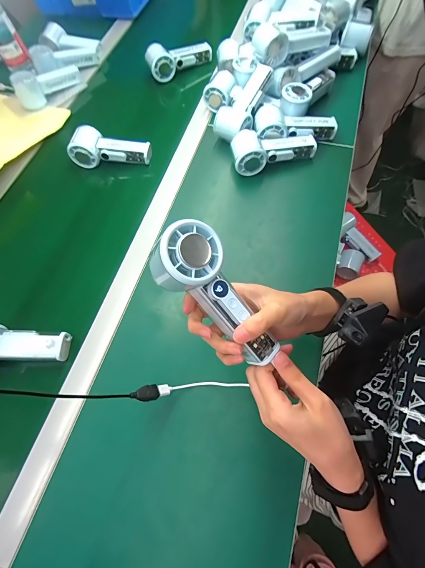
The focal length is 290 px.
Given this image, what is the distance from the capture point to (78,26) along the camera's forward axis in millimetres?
906

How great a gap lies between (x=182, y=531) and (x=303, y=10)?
99.2cm

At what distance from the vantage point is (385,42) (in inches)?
30.34

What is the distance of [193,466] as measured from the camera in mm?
361

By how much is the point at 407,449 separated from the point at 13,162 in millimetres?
772

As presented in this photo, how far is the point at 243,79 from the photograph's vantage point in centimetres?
60.4

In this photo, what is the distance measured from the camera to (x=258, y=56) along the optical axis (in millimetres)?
584

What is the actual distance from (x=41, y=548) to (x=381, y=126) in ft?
4.435

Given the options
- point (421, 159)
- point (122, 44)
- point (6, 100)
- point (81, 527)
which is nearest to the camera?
point (81, 527)

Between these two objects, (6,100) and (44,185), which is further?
(6,100)

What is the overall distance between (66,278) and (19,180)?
222 mm

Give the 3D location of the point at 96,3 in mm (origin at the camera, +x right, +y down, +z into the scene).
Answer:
(-341, -824, 845)

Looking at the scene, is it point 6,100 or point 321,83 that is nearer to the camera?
point 321,83

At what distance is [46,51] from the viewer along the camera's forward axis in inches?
27.26

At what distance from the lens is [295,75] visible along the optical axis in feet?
1.901

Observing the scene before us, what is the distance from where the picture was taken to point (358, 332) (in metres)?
0.300

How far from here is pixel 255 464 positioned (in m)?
0.346

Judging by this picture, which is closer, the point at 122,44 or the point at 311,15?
the point at 311,15

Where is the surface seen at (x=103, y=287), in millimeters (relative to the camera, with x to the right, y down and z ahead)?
(-234, 8, 618)

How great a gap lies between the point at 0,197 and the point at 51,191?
0.098m

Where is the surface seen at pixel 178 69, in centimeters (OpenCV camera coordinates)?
(-8.3, -52.2, 70.0)

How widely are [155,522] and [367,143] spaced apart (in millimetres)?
1273

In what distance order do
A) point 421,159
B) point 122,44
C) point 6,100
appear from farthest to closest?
1. point 421,159
2. point 122,44
3. point 6,100
